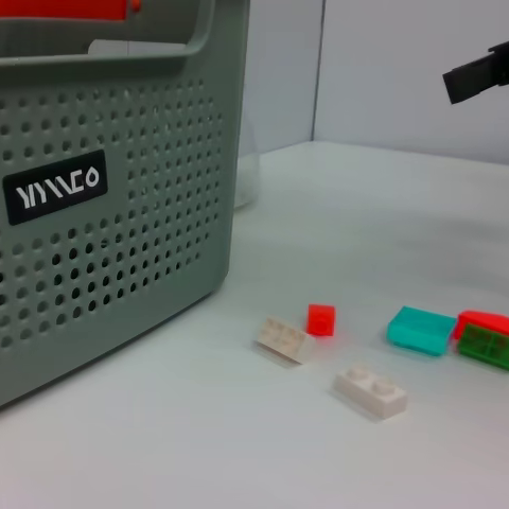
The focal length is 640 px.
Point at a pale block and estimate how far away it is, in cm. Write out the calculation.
Location: (282, 338)
Opposite edges: (262, 329), (312, 352)
Apparent span = √((312 − 262)² + (352 − 329)²) = 55 px
True span ≈ 3.1 cm
Distance from the camera = focal length × true span / apparent span = 640 × 3.1 / 55 = 36.1 cm
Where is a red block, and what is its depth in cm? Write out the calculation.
Location: (320, 315)
Opposite edges: (320, 304), (320, 335)
Apparent span = 335 − 304 = 31 px
True span ≈ 1.8 cm
Distance from the camera = focal length × true span / apparent span = 640 × 1.8 / 31 = 37.2 cm
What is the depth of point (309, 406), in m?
0.314
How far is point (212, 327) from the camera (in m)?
0.393
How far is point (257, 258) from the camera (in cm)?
50.4
